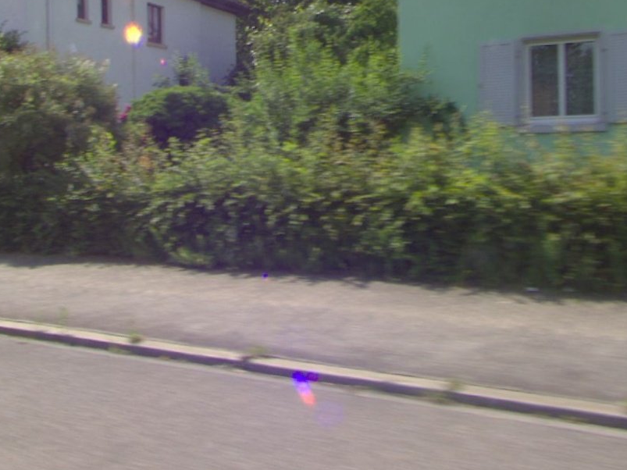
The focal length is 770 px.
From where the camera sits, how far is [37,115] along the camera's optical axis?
12.0 meters

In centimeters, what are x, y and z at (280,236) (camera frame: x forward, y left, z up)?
(1008, 45, -2)

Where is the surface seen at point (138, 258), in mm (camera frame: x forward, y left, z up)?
(10802, 2501, -326)

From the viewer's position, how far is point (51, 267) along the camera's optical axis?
1038 cm

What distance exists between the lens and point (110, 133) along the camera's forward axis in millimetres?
11810

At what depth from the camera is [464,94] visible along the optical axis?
14.6 m

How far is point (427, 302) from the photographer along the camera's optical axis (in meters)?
8.10

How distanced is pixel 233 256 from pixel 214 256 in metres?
0.35

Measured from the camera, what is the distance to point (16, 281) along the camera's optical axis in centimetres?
917

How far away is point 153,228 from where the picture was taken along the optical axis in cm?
1067

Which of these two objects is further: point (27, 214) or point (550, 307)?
point (27, 214)

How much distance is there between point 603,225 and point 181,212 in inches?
206

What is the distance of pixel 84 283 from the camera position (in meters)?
9.05

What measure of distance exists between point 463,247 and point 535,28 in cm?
652

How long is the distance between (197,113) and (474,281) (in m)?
8.88

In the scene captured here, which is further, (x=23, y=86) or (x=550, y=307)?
(x=23, y=86)

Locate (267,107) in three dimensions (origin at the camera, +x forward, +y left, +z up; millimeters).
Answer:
(14529, 886, 2347)

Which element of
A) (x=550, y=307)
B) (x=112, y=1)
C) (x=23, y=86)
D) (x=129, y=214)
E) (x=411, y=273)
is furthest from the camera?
(x=112, y=1)

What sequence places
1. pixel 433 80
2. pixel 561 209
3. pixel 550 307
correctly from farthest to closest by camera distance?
pixel 433 80
pixel 561 209
pixel 550 307

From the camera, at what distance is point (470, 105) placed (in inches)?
576

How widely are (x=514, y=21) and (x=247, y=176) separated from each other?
6.34 meters

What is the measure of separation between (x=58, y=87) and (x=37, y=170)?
5.54ft

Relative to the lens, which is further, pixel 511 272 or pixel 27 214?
pixel 27 214
